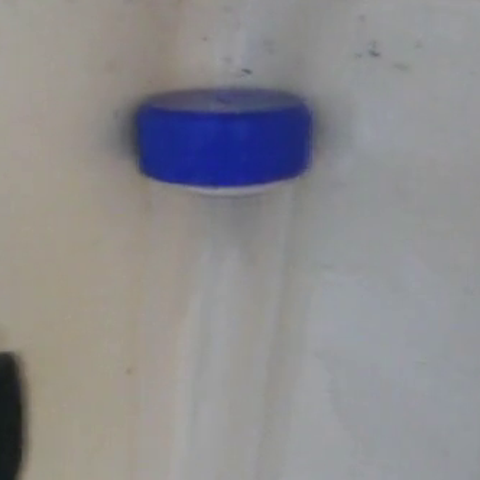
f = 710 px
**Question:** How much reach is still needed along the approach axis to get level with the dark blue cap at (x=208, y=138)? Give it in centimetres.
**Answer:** 2.0 centimetres

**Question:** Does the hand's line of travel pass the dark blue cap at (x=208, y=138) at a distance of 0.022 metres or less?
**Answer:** No

